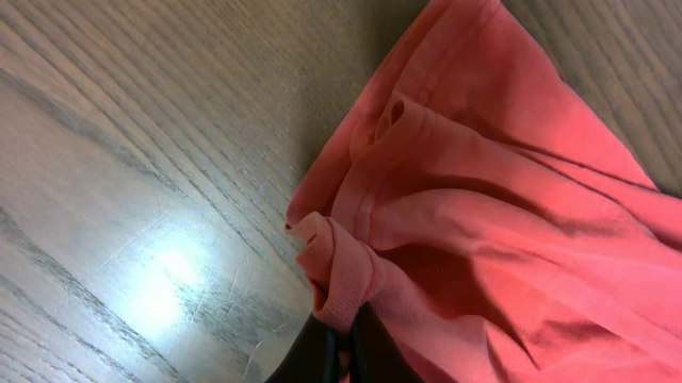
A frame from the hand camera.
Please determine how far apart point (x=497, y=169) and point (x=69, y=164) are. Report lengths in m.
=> 0.212 m
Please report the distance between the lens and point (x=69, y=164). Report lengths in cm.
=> 16.0 cm
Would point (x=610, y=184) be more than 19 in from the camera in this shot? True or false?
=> false
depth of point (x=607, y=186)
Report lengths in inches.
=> 8.0 in
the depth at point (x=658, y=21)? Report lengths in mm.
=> 213 mm
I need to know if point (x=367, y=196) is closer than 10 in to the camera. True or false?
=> true
